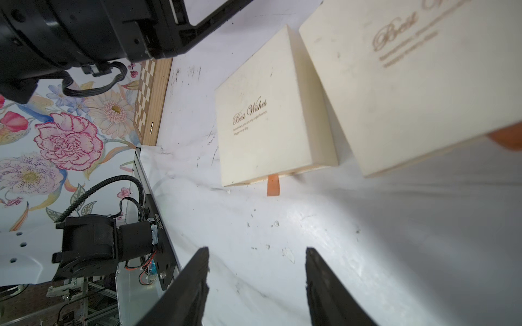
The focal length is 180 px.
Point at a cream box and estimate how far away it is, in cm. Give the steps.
Position in the image: (274, 134)
Edges: (254, 53), (280, 175)
Size in the image = sqrt((280 - 254)^2 + (175 - 53)^2) = 125 px
Actual size ≈ 8.9 cm
Distance from the camera = focal length * actual size / size in the image = 180 * 8.9 / 125 = 12.8 cm
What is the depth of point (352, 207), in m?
0.120
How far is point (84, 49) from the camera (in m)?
0.122
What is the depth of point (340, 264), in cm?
12.4
